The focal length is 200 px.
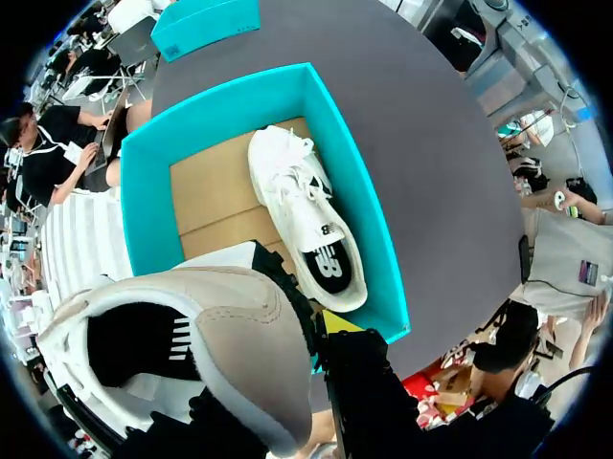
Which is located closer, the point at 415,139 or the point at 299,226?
the point at 299,226

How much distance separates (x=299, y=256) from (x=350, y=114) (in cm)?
30.8

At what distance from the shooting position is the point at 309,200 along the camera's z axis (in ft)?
0.80

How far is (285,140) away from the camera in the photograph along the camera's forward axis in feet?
0.85

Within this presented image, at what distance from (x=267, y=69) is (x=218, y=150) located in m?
0.24

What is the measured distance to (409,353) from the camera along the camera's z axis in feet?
1.10

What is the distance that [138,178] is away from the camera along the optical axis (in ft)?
0.73

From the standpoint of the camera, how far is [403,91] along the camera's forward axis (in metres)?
0.36

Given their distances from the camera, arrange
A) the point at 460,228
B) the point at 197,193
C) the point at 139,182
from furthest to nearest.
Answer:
the point at 460,228
the point at 197,193
the point at 139,182

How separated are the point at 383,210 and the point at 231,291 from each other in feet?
1.07

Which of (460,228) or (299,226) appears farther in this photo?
(460,228)

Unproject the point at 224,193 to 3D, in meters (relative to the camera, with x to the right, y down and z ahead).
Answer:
(-0.136, -0.069, 0.323)

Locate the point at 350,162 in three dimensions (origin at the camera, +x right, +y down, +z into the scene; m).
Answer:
(0.052, -0.082, 0.216)

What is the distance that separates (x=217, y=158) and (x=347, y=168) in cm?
23.6

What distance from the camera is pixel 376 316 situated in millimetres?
256

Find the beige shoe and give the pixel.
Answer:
(206, 344)

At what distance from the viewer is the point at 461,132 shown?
1.201ft

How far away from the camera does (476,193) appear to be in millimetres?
360
